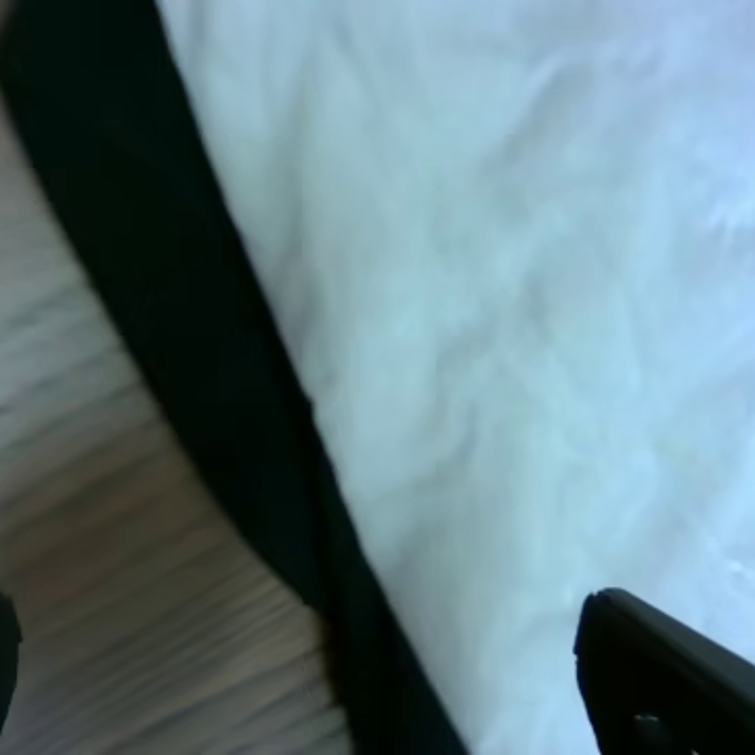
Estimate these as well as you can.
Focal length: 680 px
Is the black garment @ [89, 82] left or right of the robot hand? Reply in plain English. In this image, the black garment @ [89, 82] sits on the gripper's left.
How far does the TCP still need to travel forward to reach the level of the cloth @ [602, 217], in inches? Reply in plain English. The approach-axis offset between the TCP and the cloth @ [602, 217] is 5.8 inches.
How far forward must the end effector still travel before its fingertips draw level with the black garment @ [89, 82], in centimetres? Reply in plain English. The axial distance from the jaws to the black garment @ [89, 82] is 12.5 centimetres.
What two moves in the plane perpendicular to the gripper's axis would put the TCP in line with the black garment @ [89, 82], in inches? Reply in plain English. The in-plane displacement from the gripper axis to the black garment @ [89, 82] amounts to 2.2 inches left and 2.6 inches up.
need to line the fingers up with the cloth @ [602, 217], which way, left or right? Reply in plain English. Relative to the gripper, the cloth @ [602, 217] is on the right.
